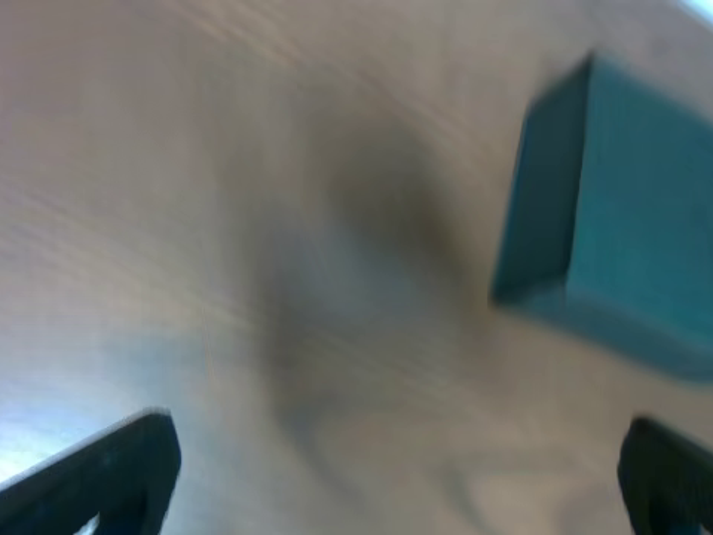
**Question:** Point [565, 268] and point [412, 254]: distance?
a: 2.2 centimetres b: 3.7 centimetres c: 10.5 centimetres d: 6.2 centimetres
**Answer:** c

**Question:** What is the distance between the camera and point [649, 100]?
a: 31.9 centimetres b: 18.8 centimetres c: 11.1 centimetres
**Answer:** a

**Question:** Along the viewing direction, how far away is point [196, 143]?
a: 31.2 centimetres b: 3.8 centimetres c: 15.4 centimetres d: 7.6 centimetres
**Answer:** a

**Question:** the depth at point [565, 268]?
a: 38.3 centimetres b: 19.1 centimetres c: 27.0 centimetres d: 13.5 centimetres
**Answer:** c

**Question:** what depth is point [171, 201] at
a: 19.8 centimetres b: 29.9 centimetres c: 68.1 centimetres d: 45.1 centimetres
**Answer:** b

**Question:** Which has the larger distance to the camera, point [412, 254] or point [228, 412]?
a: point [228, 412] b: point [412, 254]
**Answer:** b

